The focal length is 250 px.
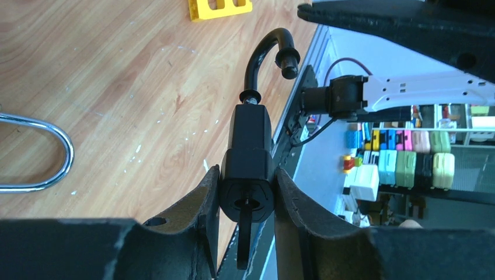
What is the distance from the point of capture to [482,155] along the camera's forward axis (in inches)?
138.09

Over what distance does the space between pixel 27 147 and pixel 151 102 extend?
115 millimetres

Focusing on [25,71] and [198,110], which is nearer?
[25,71]

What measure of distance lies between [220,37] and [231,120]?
0.271 meters

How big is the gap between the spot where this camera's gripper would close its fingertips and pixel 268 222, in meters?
0.358

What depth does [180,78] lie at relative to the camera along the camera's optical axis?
1.009 ft

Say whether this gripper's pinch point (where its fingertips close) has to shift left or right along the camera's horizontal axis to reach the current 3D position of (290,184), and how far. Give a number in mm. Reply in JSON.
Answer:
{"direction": "right", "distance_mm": 19}

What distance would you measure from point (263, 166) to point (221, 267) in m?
0.325

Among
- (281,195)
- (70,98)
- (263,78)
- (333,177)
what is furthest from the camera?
(333,177)

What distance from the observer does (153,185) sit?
0.281 metres

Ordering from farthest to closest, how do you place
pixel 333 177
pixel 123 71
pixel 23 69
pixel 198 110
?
1. pixel 333 177
2. pixel 198 110
3. pixel 123 71
4. pixel 23 69

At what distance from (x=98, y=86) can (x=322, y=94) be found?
43.5cm

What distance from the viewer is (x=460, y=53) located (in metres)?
0.111

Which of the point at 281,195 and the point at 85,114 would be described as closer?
the point at 281,195

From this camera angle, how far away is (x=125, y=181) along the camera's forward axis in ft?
0.834

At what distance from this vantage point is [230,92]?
38.7cm

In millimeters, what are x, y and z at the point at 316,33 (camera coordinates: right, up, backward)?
(174, 295, -676)

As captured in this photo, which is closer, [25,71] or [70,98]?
[25,71]

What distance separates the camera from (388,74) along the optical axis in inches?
30.96

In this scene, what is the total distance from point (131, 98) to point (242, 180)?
199 mm

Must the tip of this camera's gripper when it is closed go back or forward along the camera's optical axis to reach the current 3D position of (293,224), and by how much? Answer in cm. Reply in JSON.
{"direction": "back", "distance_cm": 7.5}

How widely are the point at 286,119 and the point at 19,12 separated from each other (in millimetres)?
432

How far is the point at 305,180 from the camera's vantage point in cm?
62.7

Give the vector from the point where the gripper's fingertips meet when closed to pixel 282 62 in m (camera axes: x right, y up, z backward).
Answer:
(0.017, 0.059, 0.020)

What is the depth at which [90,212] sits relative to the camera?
229 mm

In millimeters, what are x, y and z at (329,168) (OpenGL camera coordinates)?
(242, -80, -783)

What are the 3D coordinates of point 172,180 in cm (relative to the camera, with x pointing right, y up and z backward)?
(-9.5, -4.6, -30.3)
